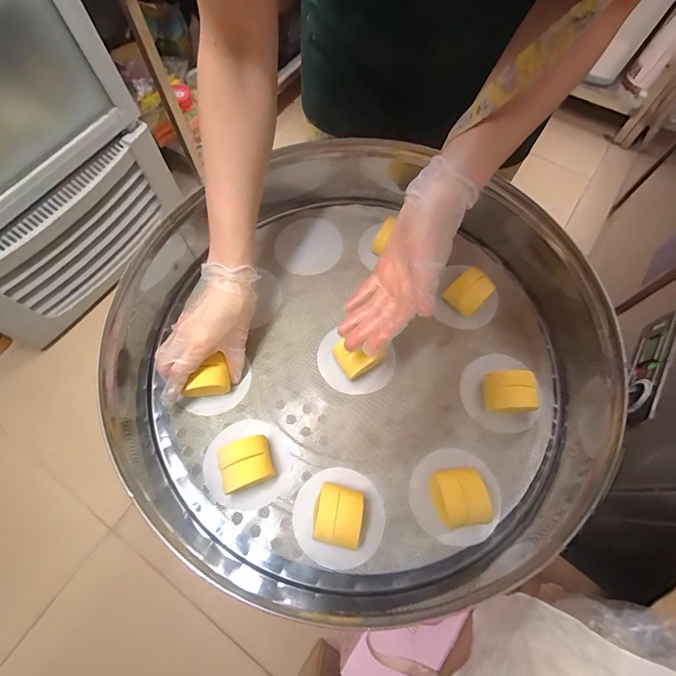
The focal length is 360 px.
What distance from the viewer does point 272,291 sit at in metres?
0.495

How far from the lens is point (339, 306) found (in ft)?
1.568

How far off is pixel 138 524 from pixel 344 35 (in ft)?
3.459

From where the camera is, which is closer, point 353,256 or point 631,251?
point 353,256

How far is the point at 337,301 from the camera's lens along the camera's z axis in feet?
1.577

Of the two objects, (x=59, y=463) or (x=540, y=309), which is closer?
(x=540, y=309)

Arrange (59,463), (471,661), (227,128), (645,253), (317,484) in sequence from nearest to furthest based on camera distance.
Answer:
(227,128), (317,484), (471,661), (645,253), (59,463)

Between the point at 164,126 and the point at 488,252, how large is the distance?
1119 mm

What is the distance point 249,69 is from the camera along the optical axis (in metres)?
0.333

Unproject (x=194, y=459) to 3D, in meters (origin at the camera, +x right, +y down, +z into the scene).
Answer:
(-0.163, 0.138, 0.405)

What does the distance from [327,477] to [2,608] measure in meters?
1.001

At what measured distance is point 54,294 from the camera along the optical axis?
38.32 inches

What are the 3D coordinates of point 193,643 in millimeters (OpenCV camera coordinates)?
(-319, 673, 777)

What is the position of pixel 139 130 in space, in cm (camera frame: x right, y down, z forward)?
(-53.5, -55.7, 96.6)

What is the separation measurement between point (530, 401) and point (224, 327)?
1.135 ft

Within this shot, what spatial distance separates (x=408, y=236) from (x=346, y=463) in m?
0.252

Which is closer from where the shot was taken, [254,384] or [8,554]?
[254,384]

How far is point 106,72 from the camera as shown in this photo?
853 mm

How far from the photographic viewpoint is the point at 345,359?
41.9 centimetres

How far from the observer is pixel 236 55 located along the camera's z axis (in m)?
0.323

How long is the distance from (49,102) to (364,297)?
0.968 meters

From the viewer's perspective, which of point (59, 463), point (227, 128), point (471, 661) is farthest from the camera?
point (59, 463)

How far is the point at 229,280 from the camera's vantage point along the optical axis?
0.390 metres
